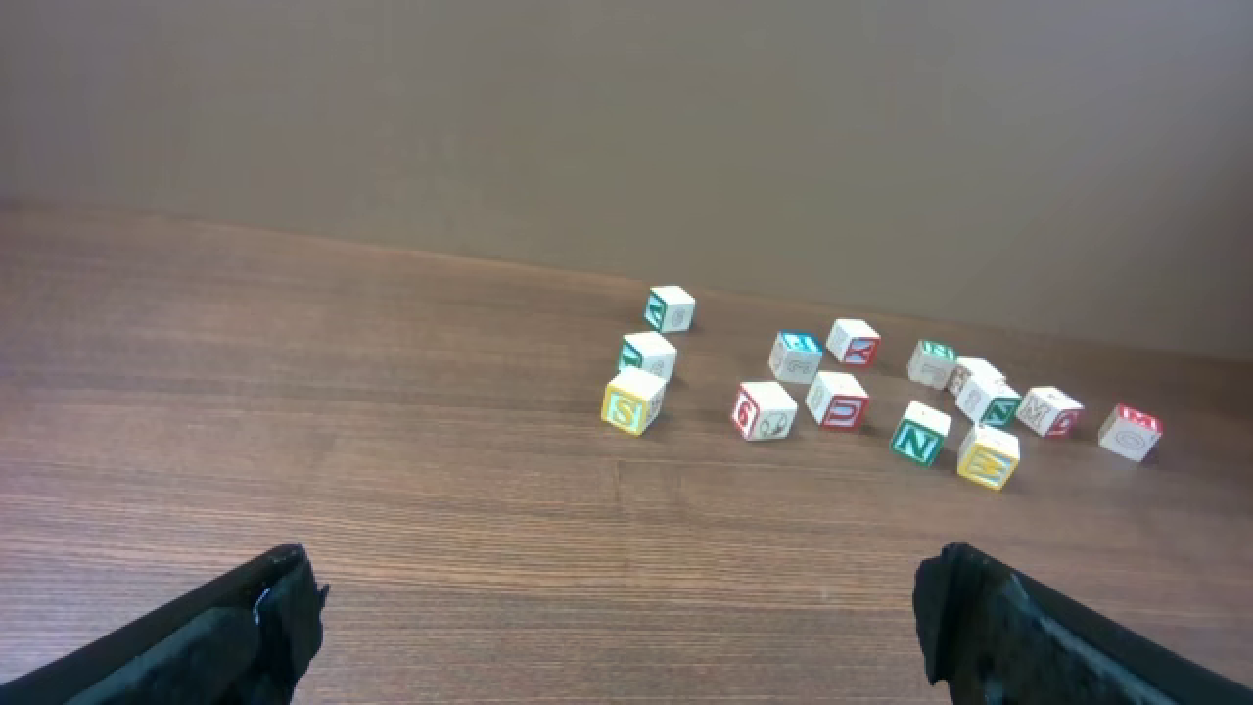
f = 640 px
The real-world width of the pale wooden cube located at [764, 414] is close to 41 mm.
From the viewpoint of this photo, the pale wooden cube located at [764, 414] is 418 mm away.
